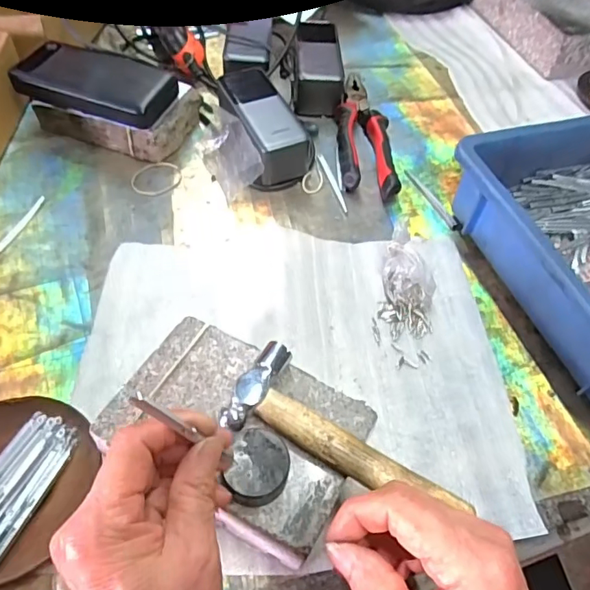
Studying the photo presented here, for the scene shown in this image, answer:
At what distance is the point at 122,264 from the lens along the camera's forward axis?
0.44m

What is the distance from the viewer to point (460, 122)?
0.61m

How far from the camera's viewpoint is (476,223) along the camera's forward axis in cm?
47.5

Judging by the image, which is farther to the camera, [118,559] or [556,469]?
[556,469]

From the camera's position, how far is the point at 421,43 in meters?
0.71

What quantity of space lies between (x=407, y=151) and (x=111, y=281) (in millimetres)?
355

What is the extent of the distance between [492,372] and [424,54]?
477 millimetres

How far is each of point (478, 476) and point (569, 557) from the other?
0.71 meters

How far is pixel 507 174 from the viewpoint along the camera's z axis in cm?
50.6

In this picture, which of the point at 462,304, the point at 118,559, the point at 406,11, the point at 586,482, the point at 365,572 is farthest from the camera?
the point at 406,11

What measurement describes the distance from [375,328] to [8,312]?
0.999 feet

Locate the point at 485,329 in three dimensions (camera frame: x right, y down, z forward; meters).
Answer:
(0.165, 0.030, 0.437)

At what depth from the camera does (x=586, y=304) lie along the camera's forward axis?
362 mm

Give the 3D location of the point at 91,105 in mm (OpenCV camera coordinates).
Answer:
(-199, -185, 493)

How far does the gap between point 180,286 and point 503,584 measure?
1.060 ft

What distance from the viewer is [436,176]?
55.1 centimetres

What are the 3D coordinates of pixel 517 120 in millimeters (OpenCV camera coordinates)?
(278, -217, 628)

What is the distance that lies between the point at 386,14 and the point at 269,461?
730mm

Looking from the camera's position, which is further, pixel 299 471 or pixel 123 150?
pixel 123 150

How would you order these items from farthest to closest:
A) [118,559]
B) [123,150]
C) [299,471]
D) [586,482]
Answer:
[123,150] > [586,482] > [299,471] > [118,559]

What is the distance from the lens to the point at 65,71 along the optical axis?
19.72 inches

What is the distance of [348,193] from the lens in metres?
0.53
